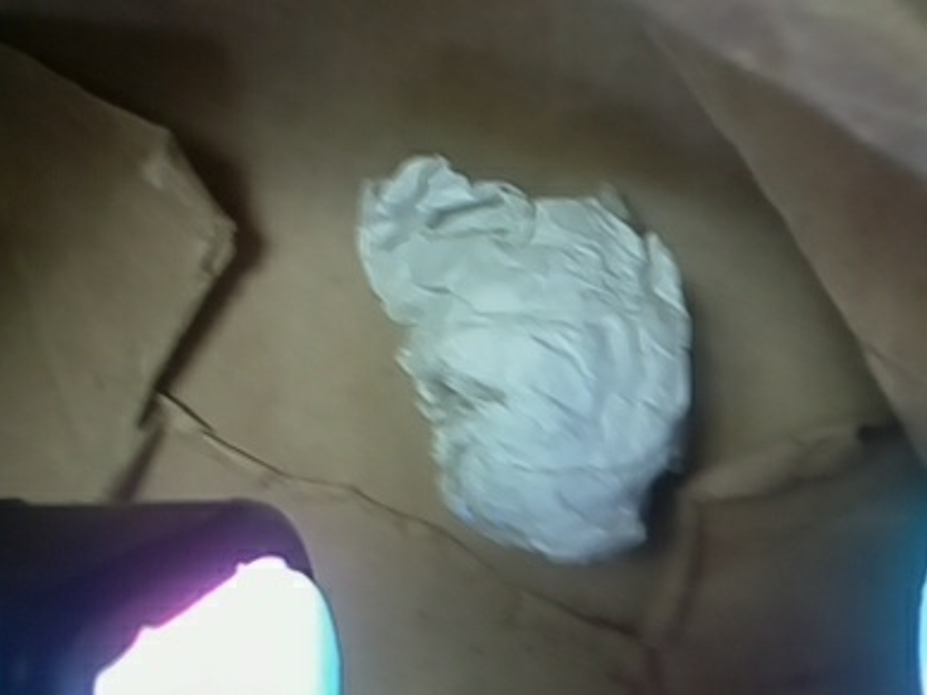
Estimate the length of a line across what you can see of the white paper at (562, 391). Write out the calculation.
True size ≈ 5.5 cm
Endpoints: (491, 182), (618, 552)
Apparent size = sqrt((618 - 491)^2 + (552 - 182)^2) = 391 px
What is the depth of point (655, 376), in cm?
10.3
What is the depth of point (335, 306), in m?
0.149
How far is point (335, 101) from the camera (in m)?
0.151
